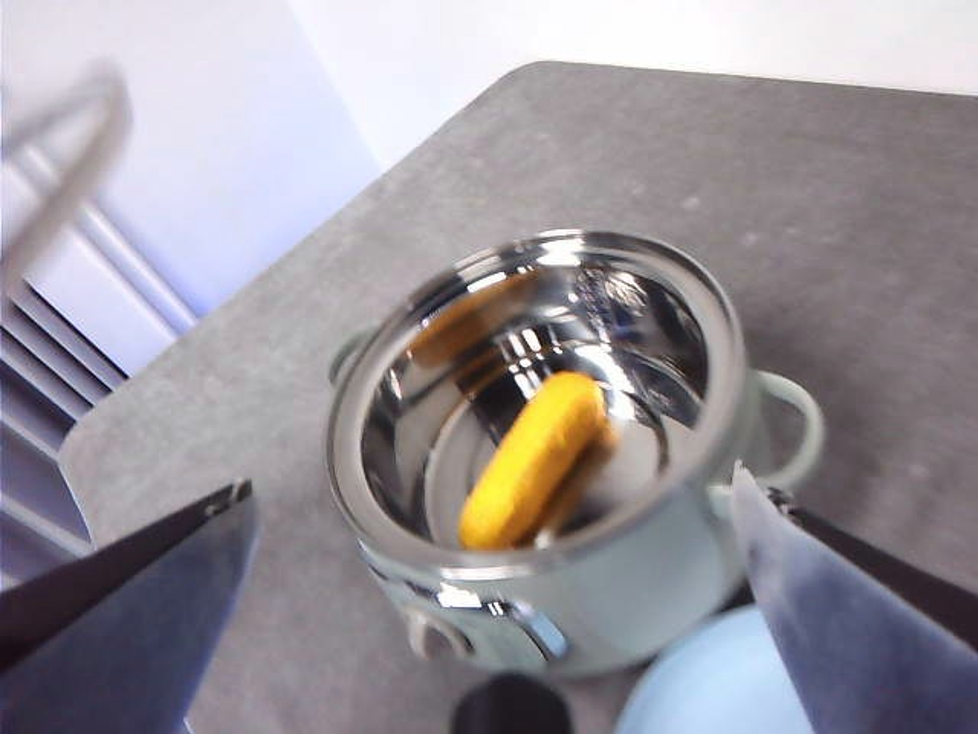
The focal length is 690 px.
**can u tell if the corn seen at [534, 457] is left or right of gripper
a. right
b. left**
a

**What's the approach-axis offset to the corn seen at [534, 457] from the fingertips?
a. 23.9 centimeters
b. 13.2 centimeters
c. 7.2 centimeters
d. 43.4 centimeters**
a

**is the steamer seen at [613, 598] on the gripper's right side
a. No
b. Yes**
b

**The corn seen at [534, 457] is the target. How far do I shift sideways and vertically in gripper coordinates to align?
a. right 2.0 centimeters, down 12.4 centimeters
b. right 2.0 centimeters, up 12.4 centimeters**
a

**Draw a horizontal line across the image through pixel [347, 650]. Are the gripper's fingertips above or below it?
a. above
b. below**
a

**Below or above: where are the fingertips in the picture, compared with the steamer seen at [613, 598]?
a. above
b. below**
a

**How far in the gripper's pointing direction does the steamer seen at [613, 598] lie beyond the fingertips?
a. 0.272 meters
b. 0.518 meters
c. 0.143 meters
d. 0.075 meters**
c

